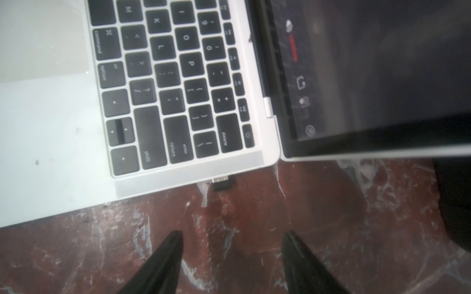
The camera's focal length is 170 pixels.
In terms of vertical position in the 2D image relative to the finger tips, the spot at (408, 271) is further down.
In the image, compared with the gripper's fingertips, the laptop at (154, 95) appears higher.
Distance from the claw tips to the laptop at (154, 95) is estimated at 10.3 cm.
